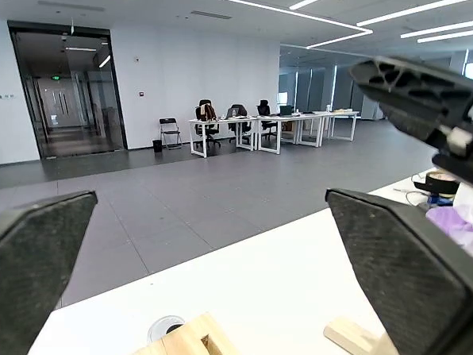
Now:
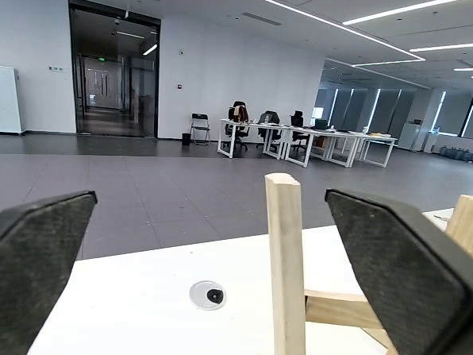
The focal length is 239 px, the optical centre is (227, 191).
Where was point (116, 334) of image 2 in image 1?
out of view
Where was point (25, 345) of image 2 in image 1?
on the gripper
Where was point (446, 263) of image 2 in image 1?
on the gripper
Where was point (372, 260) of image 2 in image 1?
on the gripper
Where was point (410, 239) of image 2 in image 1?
on the gripper
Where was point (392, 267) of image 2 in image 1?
on the gripper
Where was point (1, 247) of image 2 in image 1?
on the gripper
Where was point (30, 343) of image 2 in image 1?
on the gripper
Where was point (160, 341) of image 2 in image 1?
out of view
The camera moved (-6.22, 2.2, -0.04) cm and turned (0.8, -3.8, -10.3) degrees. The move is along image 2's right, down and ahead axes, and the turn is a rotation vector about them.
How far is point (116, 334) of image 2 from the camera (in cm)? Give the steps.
In image 1: out of view, so can't triangulate
Depth by eye ≈ 29.4 cm
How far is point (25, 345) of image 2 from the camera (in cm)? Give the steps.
In image 1: it moves with the camera, so can't triangulate
Depth by eye ≈ 5.8 cm
